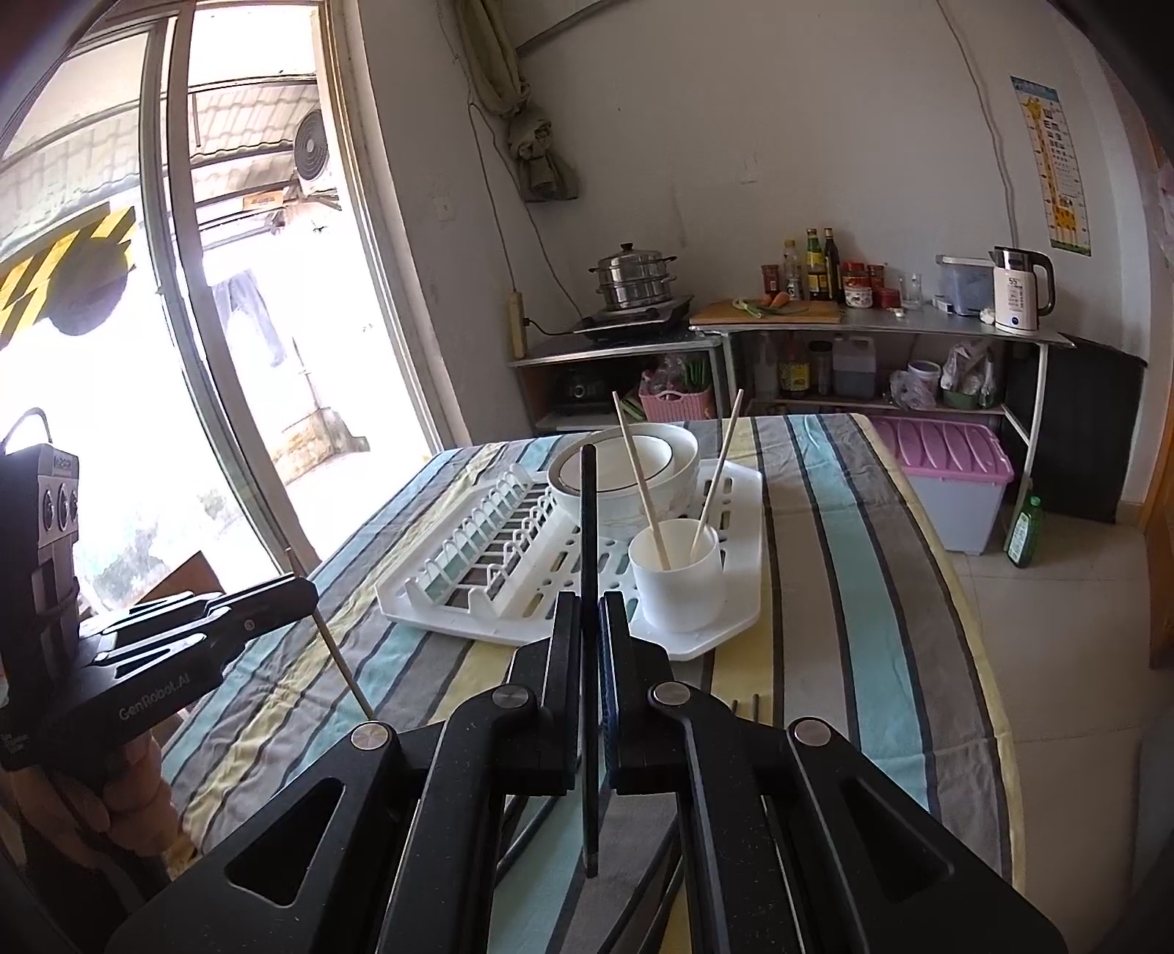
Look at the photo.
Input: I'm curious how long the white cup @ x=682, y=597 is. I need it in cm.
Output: I make the white cup @ x=682, y=597 about 8.8cm.
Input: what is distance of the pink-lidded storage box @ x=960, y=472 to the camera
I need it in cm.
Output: The depth is 94.4cm.
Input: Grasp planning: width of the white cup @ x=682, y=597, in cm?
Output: Around 6.3cm, I'd say.
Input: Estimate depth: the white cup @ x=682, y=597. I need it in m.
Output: Depth: 0.305m.
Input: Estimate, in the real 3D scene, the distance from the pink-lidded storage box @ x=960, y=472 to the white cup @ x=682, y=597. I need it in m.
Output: They're about 1.185m apart.
